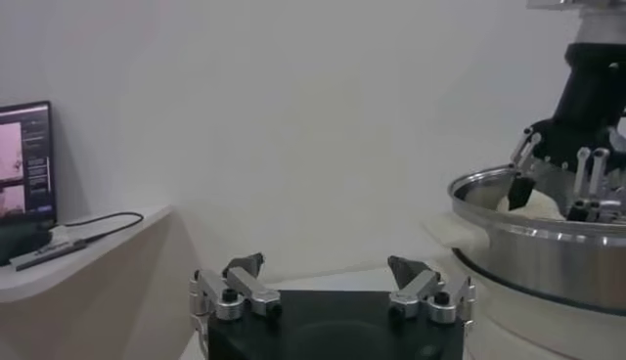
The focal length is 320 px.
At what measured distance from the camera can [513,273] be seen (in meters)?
0.304

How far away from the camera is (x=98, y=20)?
650 mm

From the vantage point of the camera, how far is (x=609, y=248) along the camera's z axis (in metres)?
0.245

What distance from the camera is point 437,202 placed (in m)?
0.673

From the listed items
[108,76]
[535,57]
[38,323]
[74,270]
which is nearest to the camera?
[74,270]

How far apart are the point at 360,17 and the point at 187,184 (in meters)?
0.492

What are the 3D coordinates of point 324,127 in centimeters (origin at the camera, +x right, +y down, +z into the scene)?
(2.0, -10.9, 65.9)

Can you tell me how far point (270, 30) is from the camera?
636 mm

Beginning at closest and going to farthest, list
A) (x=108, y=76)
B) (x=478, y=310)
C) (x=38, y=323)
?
1. (x=478, y=310)
2. (x=108, y=76)
3. (x=38, y=323)

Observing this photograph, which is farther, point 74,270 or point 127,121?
point 127,121

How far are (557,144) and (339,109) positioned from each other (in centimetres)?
39.5

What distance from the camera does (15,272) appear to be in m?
0.401

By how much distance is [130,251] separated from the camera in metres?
0.720

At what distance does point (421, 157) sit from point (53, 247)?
64.5 centimetres

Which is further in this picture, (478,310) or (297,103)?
(297,103)

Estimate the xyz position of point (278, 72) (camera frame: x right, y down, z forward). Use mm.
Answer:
(-73, -218, 647)

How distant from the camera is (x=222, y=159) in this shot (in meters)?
0.679

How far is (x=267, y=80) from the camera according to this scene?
650 mm

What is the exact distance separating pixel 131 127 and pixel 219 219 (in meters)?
0.269

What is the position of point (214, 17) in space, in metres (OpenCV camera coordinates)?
(-0.199, -0.327, 0.637)

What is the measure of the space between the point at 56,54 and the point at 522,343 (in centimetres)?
92.9

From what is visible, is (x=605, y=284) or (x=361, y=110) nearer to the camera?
(x=605, y=284)

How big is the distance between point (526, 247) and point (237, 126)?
0.545 metres
